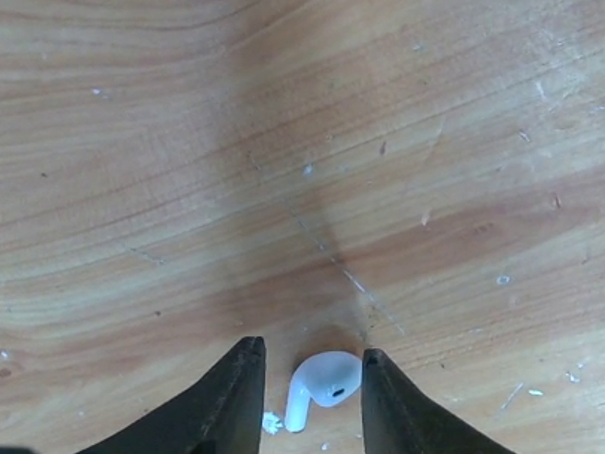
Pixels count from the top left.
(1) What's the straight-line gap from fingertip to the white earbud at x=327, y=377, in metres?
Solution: It's 0.015 metres.
